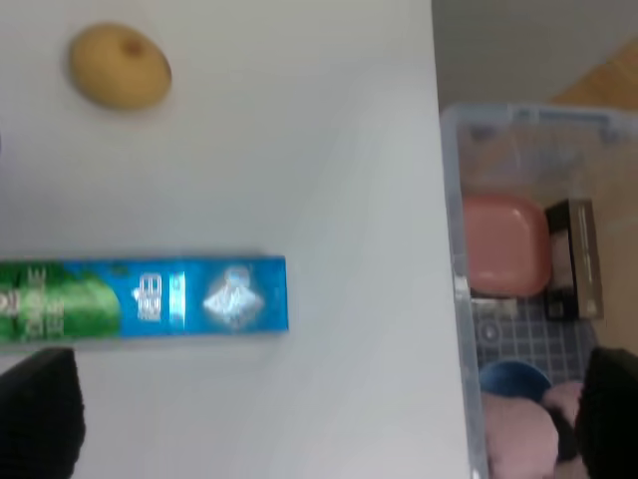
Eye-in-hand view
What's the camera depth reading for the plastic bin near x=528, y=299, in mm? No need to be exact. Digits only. 787
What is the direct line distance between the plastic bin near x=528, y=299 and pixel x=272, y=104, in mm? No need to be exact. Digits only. 452
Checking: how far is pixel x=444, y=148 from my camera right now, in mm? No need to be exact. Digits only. 552
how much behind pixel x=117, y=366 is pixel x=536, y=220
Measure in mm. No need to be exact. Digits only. 345
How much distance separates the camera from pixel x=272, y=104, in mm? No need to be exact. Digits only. 528
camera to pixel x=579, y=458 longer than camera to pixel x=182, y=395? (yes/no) yes
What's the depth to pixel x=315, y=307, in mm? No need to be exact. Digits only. 491
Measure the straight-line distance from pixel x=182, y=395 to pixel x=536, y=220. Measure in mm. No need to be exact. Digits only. 538
